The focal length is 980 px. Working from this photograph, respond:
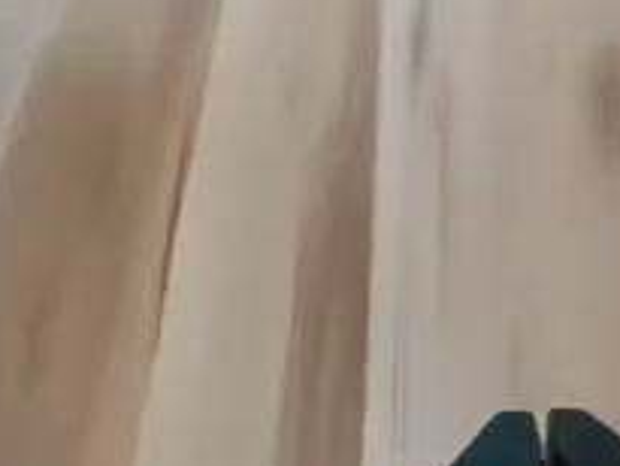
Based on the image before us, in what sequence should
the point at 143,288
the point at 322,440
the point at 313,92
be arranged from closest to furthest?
the point at 322,440 → the point at 143,288 → the point at 313,92

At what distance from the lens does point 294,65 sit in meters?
0.268

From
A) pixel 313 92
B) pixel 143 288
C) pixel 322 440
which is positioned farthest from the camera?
pixel 313 92

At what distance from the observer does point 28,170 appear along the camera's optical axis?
246 mm

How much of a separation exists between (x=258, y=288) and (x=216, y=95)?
6.4 centimetres

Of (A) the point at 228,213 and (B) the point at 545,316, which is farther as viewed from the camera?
(A) the point at 228,213

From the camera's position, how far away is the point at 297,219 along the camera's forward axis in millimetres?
233

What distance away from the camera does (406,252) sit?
226 mm

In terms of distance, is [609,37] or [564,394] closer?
[564,394]

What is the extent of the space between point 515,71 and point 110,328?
0.127m

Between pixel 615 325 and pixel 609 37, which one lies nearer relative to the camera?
pixel 615 325

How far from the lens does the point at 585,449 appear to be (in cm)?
8.9

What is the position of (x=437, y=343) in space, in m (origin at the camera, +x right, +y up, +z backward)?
(0.028, -0.024, -0.210)

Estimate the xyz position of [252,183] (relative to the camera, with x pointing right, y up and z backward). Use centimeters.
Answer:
(-1.3, 1.2, -24.1)

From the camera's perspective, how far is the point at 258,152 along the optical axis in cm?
24.8

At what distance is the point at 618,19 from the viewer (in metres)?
0.279

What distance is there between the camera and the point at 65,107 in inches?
10.21

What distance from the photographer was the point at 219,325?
21.5cm

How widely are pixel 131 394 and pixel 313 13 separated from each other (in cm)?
12.7

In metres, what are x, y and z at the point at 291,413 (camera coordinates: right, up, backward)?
(-0.003, -0.037, -0.200)

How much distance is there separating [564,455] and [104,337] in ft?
0.467

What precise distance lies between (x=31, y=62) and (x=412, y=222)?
111 millimetres

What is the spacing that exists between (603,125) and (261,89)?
0.090m
